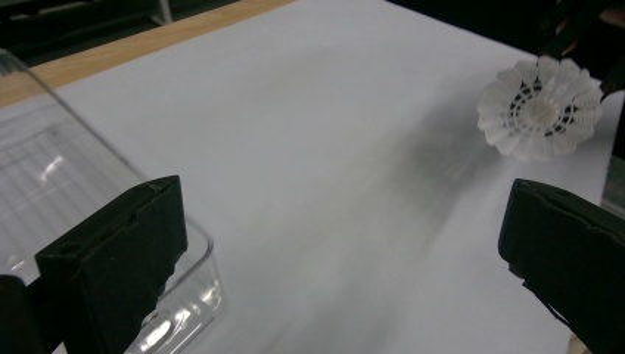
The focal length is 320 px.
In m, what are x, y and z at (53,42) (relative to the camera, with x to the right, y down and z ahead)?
(-1.159, -0.606, 1.421)

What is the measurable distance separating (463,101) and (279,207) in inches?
10.90

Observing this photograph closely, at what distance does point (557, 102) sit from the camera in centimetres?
20.0

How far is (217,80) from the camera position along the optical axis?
14.72 inches

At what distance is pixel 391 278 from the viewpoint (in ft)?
0.761

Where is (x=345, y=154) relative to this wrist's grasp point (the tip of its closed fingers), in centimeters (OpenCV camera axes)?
(2.2, -3.0, 19.9)

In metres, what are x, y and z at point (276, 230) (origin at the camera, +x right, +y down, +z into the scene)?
(-0.028, 0.041, 0.249)

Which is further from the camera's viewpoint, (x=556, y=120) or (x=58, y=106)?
(x=58, y=106)

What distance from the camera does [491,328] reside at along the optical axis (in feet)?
0.705

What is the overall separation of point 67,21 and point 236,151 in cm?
162.2

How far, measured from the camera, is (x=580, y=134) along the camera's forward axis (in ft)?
0.637

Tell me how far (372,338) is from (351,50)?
14.68 inches

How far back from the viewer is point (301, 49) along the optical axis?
0.440m

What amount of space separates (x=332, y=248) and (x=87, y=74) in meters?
0.373

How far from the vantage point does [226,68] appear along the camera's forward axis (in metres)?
0.393

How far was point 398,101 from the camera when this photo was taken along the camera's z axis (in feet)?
1.249

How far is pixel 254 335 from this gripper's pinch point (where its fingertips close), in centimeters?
13.2

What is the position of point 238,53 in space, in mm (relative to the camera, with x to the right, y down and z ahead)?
(-98, -162, 418)

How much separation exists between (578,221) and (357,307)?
170 mm

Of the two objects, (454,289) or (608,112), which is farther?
(608,112)

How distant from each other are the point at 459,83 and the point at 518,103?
0.746ft

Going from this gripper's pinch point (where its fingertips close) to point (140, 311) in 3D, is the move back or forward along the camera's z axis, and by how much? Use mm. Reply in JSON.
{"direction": "back", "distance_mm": 45}

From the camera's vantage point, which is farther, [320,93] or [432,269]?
[320,93]

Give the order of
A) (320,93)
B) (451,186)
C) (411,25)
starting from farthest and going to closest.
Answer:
1. (411,25)
2. (320,93)
3. (451,186)

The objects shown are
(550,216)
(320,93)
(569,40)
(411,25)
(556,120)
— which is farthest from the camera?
(411,25)

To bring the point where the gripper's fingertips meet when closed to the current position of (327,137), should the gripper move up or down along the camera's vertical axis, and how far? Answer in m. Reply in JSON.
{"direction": "up", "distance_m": 0.047}

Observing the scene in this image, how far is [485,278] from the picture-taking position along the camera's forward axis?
0.239m
